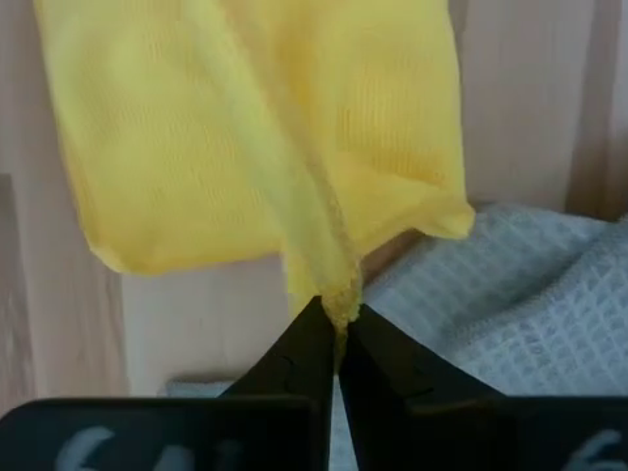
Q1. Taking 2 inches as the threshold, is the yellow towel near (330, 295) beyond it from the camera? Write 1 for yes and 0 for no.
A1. 1

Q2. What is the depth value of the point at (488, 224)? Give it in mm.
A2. 153 millimeters.

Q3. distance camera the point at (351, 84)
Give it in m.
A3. 0.142 meters.

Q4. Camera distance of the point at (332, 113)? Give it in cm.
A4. 14.3 centimeters.

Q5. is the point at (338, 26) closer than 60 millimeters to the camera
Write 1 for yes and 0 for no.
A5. 0

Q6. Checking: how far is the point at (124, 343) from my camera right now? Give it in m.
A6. 0.180 meters.

